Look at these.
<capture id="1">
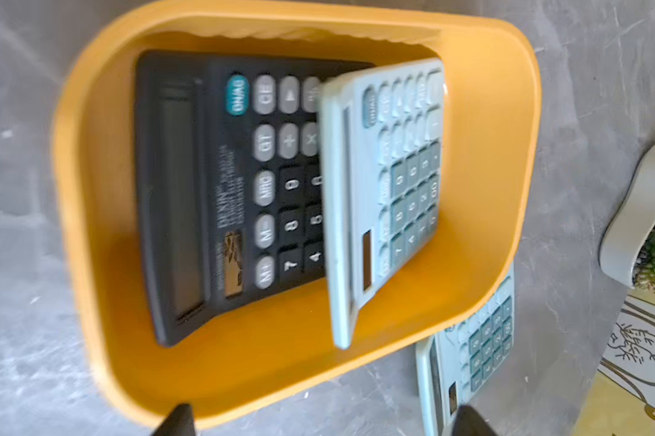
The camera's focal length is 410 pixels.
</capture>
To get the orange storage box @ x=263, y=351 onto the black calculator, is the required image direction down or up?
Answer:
up
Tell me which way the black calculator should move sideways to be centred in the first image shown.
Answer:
right
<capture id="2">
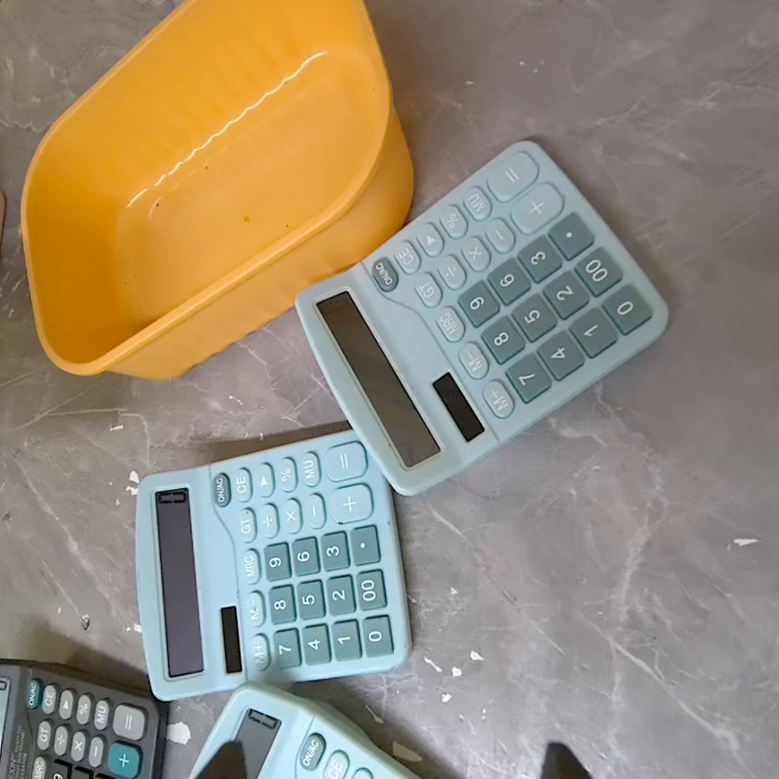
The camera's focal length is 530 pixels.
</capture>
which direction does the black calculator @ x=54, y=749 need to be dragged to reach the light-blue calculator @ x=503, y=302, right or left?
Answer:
right
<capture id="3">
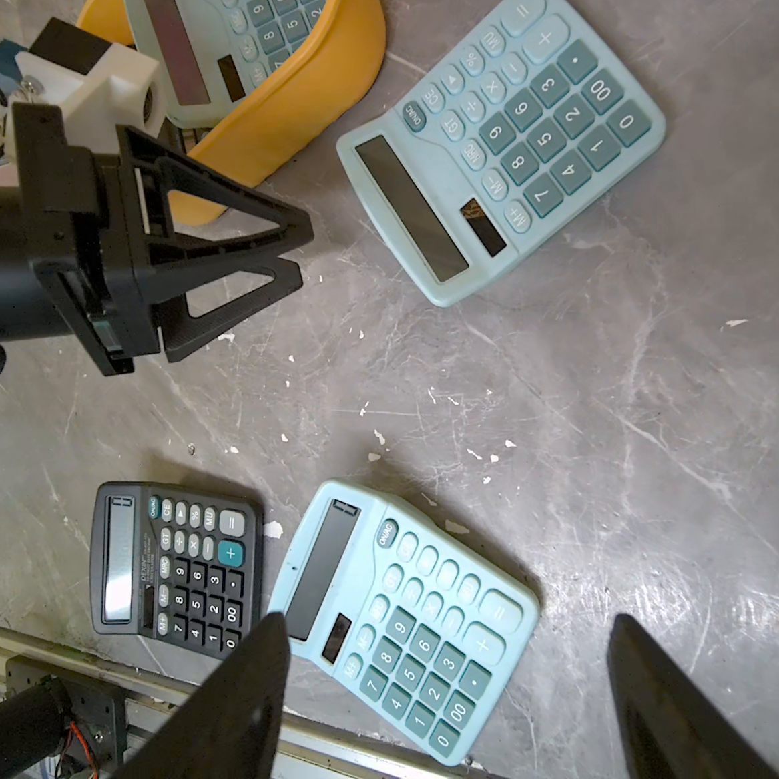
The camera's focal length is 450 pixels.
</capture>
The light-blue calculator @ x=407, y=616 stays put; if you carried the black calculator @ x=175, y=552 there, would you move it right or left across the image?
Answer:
right
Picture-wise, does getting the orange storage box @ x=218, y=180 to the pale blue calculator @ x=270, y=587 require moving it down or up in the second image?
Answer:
down
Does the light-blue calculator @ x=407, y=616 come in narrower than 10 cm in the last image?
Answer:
no
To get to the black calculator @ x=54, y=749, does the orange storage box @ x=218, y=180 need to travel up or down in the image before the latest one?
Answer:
down
